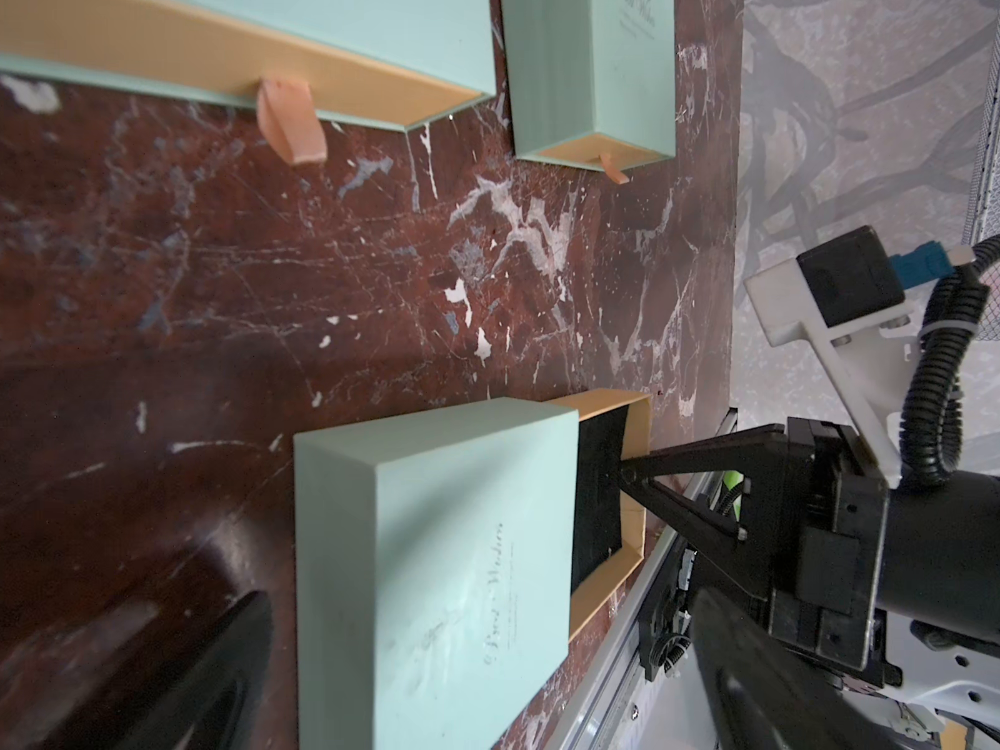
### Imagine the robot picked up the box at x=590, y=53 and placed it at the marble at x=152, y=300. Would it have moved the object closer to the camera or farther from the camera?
closer

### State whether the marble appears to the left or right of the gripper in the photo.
left

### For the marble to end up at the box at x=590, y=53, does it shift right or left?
right

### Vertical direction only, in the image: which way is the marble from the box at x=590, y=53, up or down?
down

